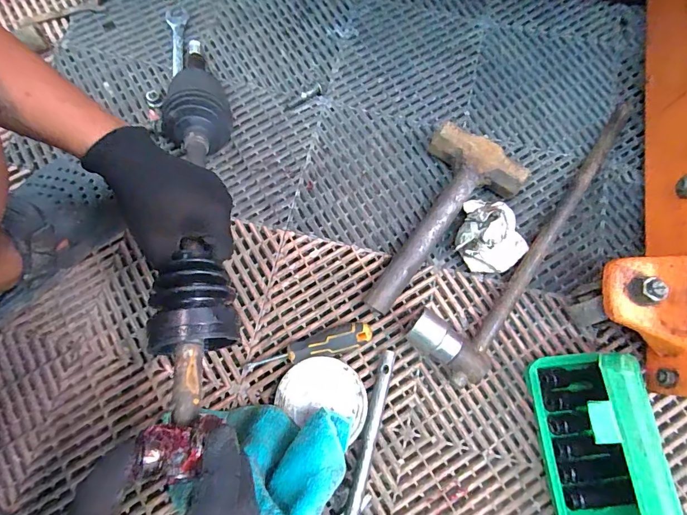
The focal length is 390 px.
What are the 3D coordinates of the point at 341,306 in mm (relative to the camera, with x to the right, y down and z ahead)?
(-3, 61, 481)

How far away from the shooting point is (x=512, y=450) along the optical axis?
1.445ft

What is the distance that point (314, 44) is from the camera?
1.896 feet

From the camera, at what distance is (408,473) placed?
43.3cm

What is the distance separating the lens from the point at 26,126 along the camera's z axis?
291mm

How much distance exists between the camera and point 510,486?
429 millimetres

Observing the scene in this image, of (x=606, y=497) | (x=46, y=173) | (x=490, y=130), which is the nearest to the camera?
(x=606, y=497)

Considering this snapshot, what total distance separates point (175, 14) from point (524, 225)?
58.6cm

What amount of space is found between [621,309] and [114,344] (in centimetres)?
56.7

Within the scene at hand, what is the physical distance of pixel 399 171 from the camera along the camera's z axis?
1.740 ft

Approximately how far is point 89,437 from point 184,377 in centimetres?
26.6

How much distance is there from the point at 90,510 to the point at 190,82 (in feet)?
1.448

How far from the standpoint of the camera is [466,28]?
592 millimetres

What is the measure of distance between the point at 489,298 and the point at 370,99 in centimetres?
32.0

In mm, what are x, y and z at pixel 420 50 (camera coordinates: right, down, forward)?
(114, -308, 578)

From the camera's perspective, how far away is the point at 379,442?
44.3cm

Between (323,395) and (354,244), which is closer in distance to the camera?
(323,395)

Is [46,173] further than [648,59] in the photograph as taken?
No

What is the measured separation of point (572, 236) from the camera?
50.7cm

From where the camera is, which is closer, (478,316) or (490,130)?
(478,316)

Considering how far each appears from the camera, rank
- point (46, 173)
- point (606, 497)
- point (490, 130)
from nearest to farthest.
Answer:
point (606, 497), point (46, 173), point (490, 130)

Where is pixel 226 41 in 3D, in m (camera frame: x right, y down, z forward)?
(-0.173, -0.319, 0.573)

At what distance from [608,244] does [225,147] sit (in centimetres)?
52.5
